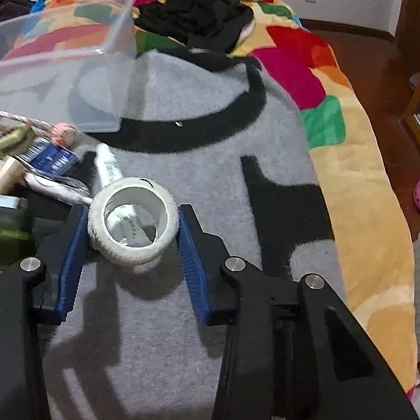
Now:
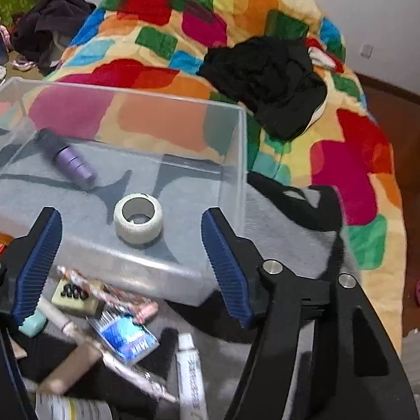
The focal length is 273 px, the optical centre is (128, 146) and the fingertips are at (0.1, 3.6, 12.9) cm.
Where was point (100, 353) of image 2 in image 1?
[24, 171]
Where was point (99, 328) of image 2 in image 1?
[25, 159]
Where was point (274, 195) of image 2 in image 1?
[179, 54]
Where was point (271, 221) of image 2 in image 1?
[178, 68]
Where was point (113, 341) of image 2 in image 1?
[36, 164]
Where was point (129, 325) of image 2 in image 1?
[51, 149]
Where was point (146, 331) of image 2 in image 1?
[67, 151]
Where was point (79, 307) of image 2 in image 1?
[7, 140]
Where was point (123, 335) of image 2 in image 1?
[45, 157]
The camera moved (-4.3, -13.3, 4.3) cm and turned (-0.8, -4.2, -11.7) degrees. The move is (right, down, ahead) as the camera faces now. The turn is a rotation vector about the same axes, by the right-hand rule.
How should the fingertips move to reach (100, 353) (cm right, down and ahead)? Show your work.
In image 1: (24, 171)
Lens distortion: too large to triangulate
Estimated depth ≈ 13.5 cm
Right of the camera ≈ -1.8 cm
Down from the camera ≈ 13.1 cm
From the fingertips = (right, down, depth) - fingertips = (-1.8, 13.1, 13.5) - (0.1, 3.6, 12.9) = (-1.9, 9.5, 0.6) cm
If I closed now, would that point be between the fingertips? no
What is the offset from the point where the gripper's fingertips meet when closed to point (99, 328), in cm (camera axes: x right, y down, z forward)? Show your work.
In image 1: (25, 159)
Lens distortion: too large to triangulate
Estimated depth ≈ 15.8 cm
Right of the camera ≈ -2.0 cm
Down from the camera ≈ 12.7 cm
From the fingertips = (right, down, depth) - fingertips = (-2.0, 12.7, 15.8) - (0.1, 3.6, 12.9) = (-2.1, 9.1, 2.9) cm
If I closed now, would that point be between the fingertips? no
